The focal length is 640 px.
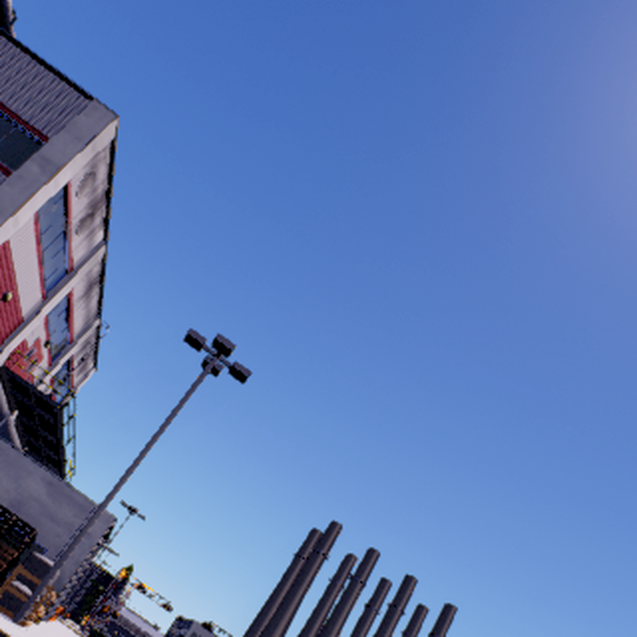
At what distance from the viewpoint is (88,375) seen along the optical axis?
1673 inches

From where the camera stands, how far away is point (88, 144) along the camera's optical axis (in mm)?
22098

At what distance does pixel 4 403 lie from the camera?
3055 centimetres

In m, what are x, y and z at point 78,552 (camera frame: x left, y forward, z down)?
(9.53, 23.26, 9.29)

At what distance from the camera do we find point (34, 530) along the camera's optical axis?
21.4m

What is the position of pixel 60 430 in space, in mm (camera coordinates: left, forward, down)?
(12977, 30275, 5724)

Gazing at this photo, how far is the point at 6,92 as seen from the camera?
22.0 metres

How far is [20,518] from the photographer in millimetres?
21360

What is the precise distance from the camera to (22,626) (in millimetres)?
15550

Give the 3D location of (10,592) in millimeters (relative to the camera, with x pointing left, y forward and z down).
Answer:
(8478, 15824, 7528)

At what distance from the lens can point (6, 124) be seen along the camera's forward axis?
21.7m

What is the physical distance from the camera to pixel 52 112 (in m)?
22.3
